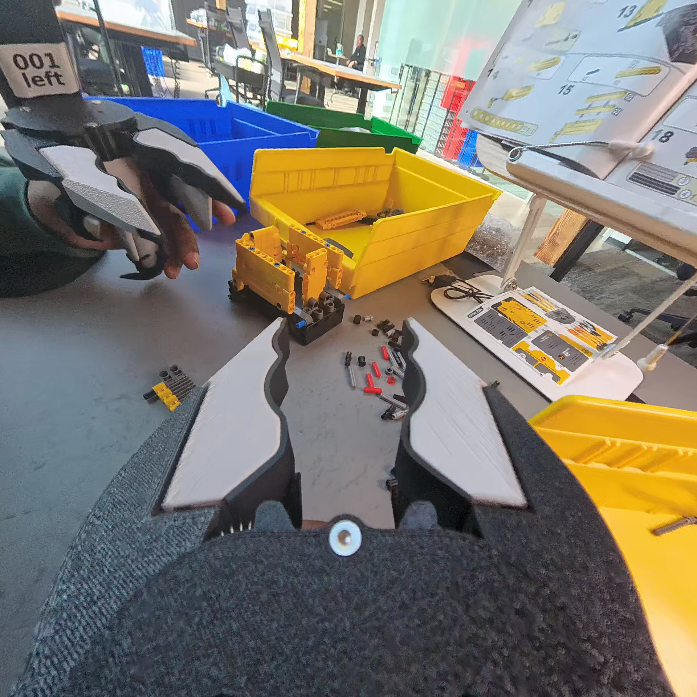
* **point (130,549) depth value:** 2 in.
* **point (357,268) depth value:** 12 in.
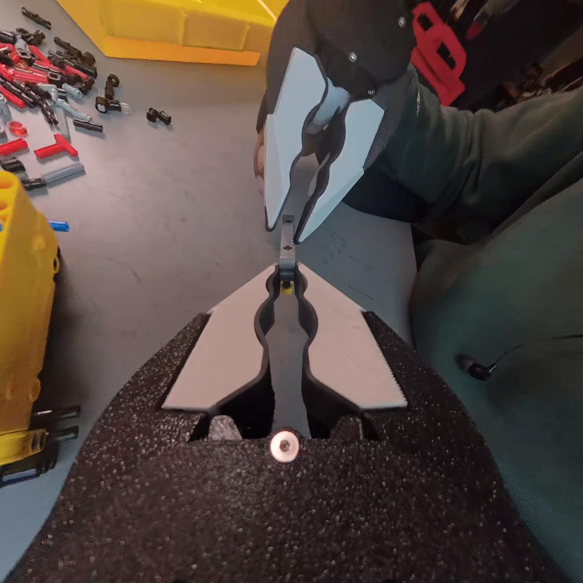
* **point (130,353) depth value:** 5 in.
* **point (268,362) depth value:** 3 in.
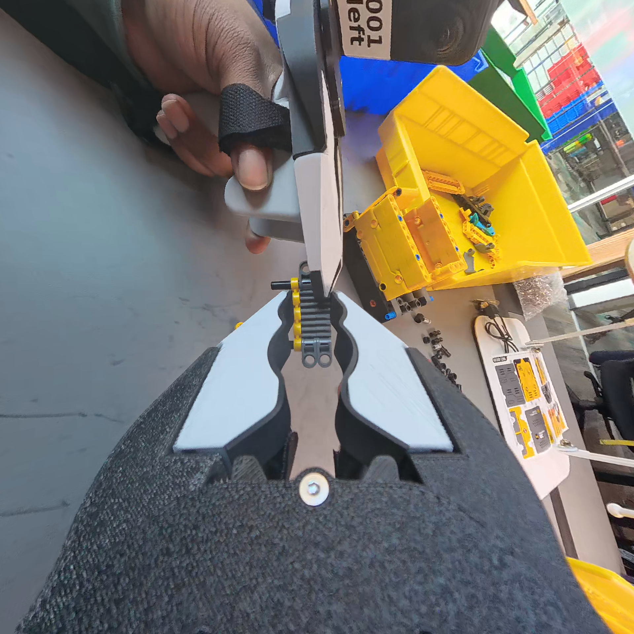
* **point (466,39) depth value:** 6 in.
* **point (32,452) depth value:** 5 in.
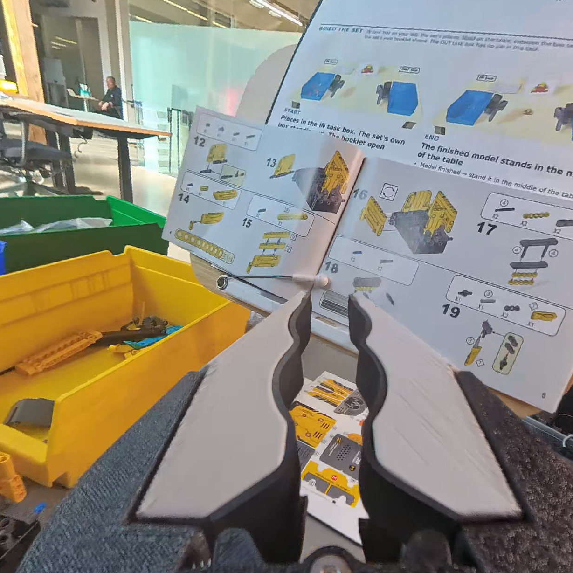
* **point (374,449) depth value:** 3 in.
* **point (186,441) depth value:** 3 in.
